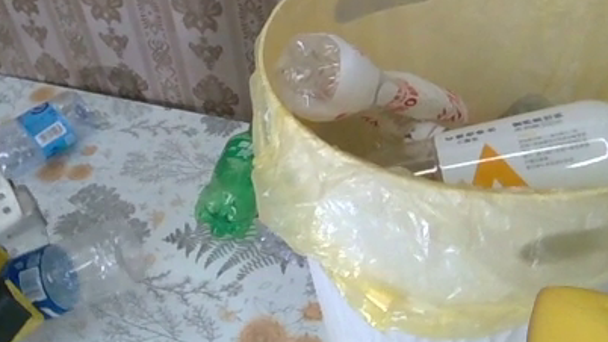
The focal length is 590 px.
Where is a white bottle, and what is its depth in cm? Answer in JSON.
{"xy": [576, 144], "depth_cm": 31.6}
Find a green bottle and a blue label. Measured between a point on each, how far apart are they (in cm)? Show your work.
Green bottle: at (227, 200), depth ~ 60.9 cm
Blue label: at (52, 132), depth ~ 75.6 cm
Offset across the image ~ 23.3 cm
Depth offset = 75.6 - 60.9 = 14.7 cm
Straight-line distance = sqrt(offset across the image**2 + depth offset**2) = sqrt(23.3**2 + 14.7**2) = 27.5 cm
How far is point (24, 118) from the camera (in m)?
0.78
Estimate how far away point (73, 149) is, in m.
0.79
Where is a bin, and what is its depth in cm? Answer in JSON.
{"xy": [439, 268], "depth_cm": 27.3}
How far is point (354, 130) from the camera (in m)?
0.46
